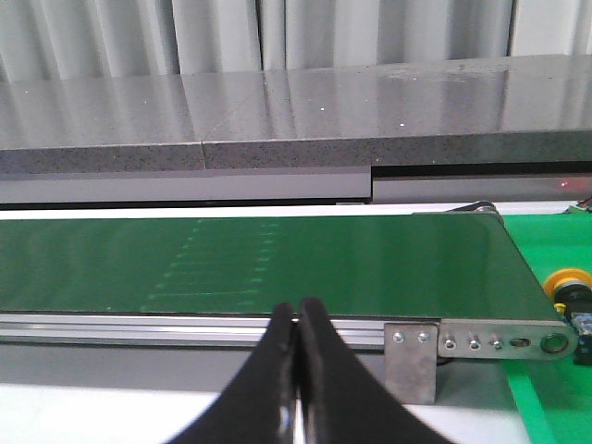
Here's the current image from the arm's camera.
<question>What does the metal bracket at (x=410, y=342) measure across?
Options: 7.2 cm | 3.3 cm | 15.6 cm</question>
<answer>3.3 cm</answer>
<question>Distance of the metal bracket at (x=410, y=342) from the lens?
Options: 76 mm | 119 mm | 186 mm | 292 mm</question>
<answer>292 mm</answer>
